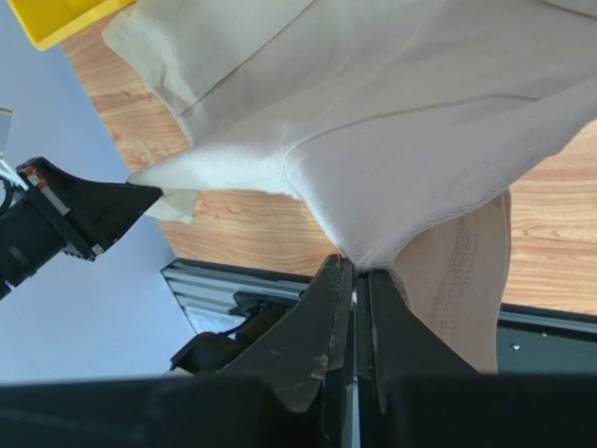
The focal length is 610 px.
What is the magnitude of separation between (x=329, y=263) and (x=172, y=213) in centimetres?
55.9

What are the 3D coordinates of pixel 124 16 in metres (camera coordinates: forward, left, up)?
(0.645, 0.180, 0.218)

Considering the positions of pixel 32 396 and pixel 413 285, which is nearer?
pixel 32 396

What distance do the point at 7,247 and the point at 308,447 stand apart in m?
0.53

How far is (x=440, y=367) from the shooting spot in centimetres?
8.0

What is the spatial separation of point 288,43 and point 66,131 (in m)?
0.52

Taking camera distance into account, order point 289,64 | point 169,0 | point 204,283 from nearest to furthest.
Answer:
1. point 289,64
2. point 169,0
3. point 204,283

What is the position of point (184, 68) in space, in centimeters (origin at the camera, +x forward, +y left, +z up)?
(65.1, 11.9, 16.6)

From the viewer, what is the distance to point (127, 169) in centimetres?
98.2

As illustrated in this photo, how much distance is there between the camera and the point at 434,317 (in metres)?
0.15

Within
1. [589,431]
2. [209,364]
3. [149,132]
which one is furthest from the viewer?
[149,132]

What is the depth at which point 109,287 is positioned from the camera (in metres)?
0.99

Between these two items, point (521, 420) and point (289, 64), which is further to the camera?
point (289, 64)

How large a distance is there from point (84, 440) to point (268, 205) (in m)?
0.67

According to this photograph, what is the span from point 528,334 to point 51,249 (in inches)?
16.47

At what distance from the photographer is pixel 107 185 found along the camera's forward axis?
1.939ft

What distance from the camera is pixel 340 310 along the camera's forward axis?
0.10m

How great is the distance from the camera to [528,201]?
1.442 feet

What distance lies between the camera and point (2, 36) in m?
0.87

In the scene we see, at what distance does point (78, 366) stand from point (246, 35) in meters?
0.63

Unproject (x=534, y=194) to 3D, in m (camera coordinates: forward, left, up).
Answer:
(0.433, -0.175, 0.022)

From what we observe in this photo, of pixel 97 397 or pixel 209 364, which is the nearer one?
pixel 97 397

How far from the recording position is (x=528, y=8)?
1.104 feet
